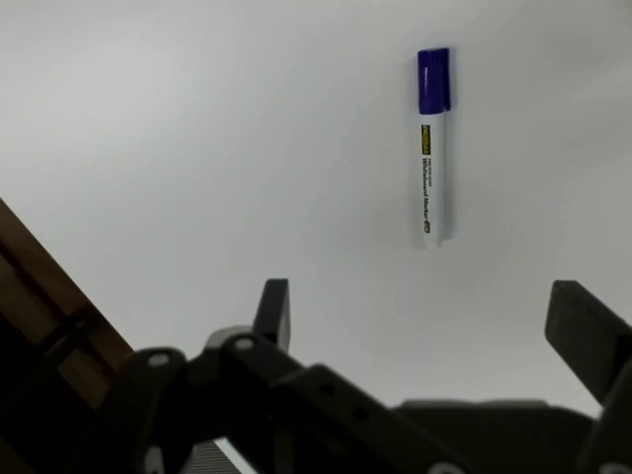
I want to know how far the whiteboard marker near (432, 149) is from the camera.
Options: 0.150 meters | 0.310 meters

0.310 meters

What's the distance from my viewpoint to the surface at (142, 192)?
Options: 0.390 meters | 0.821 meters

0.390 meters

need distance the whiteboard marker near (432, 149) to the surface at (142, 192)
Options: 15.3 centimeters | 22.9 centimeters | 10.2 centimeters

22.9 centimeters

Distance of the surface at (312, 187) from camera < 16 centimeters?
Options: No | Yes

No

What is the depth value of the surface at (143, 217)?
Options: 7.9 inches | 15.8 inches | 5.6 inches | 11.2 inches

15.8 inches

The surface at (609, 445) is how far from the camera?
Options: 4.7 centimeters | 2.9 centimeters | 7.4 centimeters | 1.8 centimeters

7.4 centimeters

